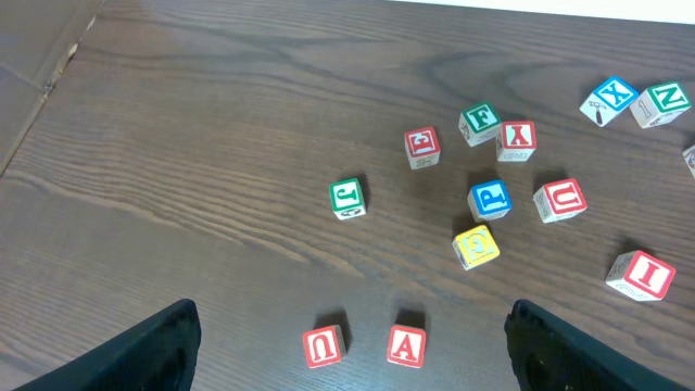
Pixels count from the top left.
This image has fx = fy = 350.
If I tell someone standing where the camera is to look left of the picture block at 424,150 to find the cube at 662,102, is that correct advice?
no
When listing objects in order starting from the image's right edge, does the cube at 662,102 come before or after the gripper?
before
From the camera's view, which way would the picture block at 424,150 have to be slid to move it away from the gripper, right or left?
right
